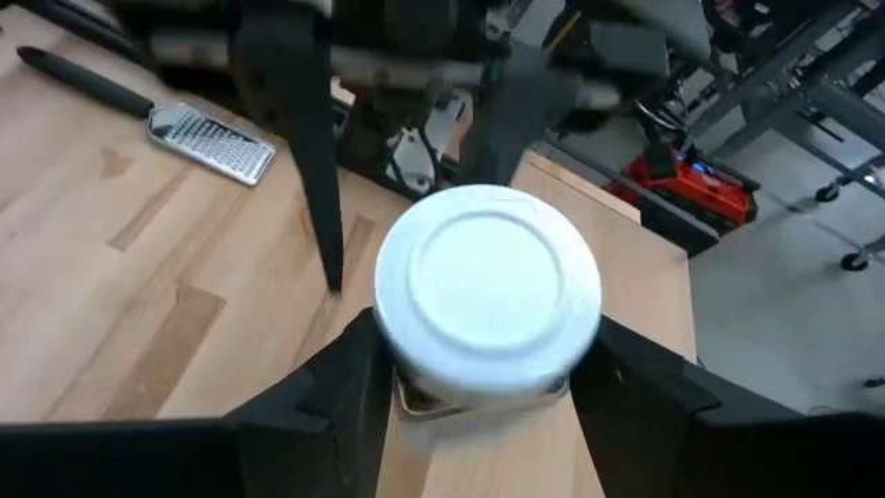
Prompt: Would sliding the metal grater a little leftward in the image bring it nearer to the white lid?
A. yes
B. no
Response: B. no

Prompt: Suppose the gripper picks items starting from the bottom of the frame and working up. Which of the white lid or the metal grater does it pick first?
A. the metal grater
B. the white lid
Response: B. the white lid

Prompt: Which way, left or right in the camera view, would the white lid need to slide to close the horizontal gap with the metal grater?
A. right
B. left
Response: B. left

